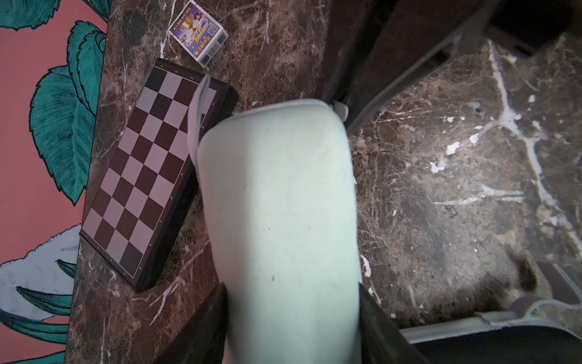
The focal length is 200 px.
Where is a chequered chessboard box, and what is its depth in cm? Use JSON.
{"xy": [148, 186], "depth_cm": 28.4}
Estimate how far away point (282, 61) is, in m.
0.281
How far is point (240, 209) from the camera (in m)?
0.080
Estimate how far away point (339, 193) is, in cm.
7.7
